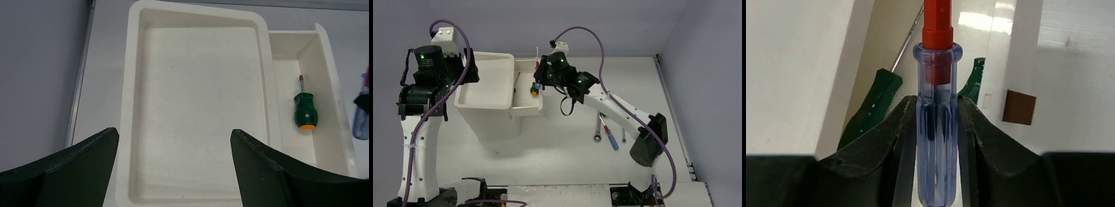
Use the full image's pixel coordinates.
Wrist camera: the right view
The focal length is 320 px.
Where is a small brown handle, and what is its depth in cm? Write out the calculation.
Location: (1019, 106)
Opposite edges: (1016, 123), (1022, 92)
Apparent size = sqrt((1022 - 1016)^2 + (123 - 92)^2) = 32 px
Physical size ≈ 2.0 cm
Depth = focal length * physical size / apparent size = 320 * 2.0 / 32 = 20.0 cm
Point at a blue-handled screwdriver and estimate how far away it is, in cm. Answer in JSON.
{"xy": [938, 39], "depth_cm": 12.5}
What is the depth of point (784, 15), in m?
0.265
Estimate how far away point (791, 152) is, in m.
0.227
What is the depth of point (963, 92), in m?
0.239
